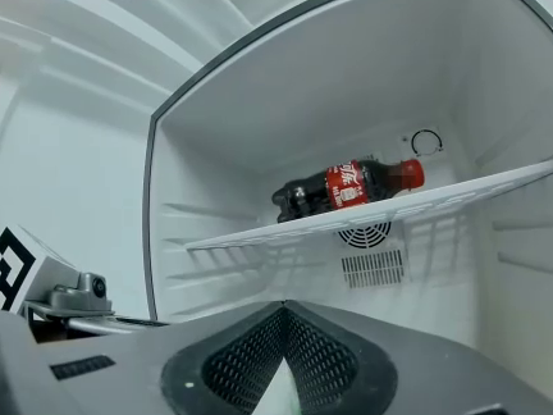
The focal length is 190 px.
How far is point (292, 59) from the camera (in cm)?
15.6
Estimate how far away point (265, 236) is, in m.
0.171
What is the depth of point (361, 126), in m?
0.267
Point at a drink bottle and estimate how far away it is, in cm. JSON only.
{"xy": [350, 187], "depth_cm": 17.3}
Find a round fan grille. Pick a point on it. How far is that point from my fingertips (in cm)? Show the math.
Where the fingertips would meet: at (272, 298), depth ≈ 10.7 cm
Round fan grille: at (365, 233), depth ≈ 26.1 cm
Ahead = object depth − fingertip depth = 26.1 − 10.7 = 15.4 cm
Right of the fingertips ≈ 12.2 cm
Down from the fingertips ≈ -1.6 cm
Total distance = √(ahead² + right² + down²) = √(15.4² + 12.2² + (-1.6)²) = 19.7 cm
